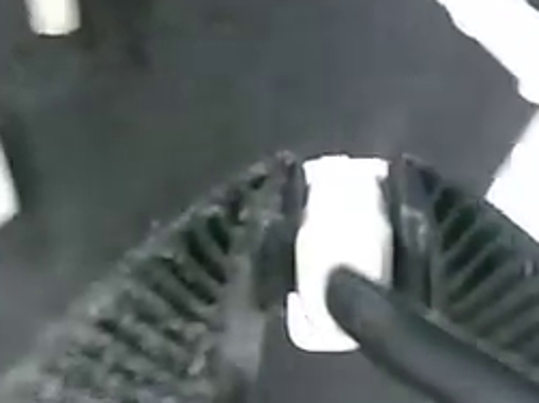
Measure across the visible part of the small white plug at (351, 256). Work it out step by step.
Physical size: about 1.2 cm
Edges: (295, 249), (391, 261)
Size in the image = sqrt((391 - 295)^2 + (261 - 249)^2) = 97 px
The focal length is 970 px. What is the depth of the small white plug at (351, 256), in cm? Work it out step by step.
Distance from the camera = focal length * physical size / size in the image = 970 * 1.2 / 97 = 12.0 cm
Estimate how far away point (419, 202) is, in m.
0.122
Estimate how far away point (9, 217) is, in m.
0.207
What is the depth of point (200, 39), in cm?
19.8
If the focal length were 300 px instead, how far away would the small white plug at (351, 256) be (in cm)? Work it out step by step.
Distance from the camera = focal length * physical size / size in the image = 300 * 1.2 / 97 = 3.7 cm
